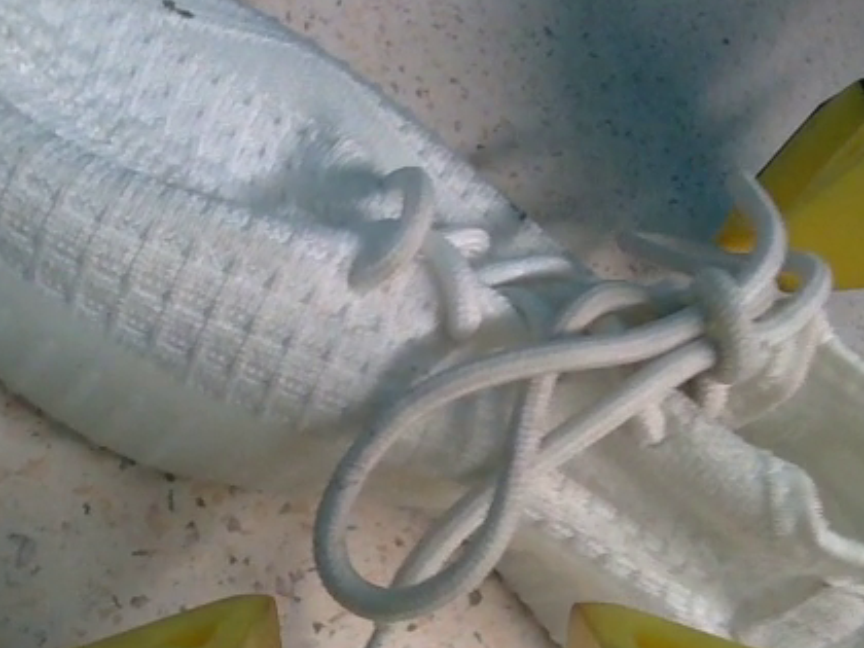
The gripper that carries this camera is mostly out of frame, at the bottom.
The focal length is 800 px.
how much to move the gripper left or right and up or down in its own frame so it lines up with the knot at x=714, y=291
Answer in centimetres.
Right by 4.4 cm, then up by 2.5 cm.

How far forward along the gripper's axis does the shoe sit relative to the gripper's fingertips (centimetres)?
4.0 cm.

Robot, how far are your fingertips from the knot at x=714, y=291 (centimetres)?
7.0 cm.

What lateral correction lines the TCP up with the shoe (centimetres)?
Left by 3.8 cm.

